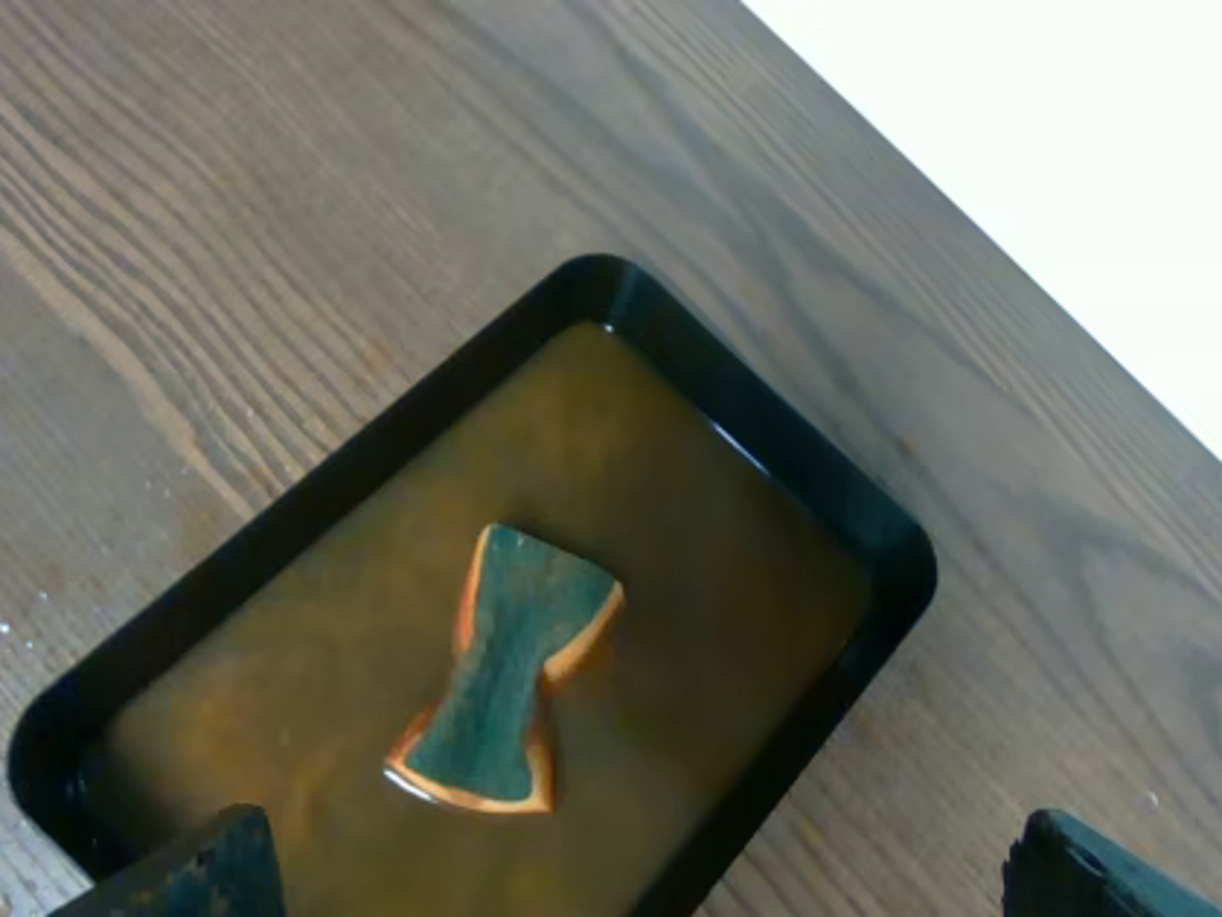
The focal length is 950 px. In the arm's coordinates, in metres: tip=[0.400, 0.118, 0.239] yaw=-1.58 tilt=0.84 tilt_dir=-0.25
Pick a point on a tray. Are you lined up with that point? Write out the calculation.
Tray: pixel (213, 615)
Spot straight below the gripper: (455, 865)
Error right in the picture ≈ -0.087 m
Error up in the picture ≈ 0.078 m
Picture right, in the arm's axes = (cos(yaw), sin(yaw)) = (cos(-1.58), sin(-1.58)) = (-0.009, -1.000)
Picture up, in the arm's axes = (-sin(yaw), cos(yaw)) = (1.000, -0.009)
Move = error right * picture right + error up * picture up = -0.087 * (-0.009, -1.000) + 0.078 * (1.000, -0.009) = (0.079, 0.086) m
New position = tip + move = (0.400, 0.118) + (0.079, 0.086) = (0.479, 0.204) m
Distance to move = sqrt(0.079^2 + 0.086^2) = 0.117 m
Lined up (within 0.02 m)? 0.117 >= 0.02, so no
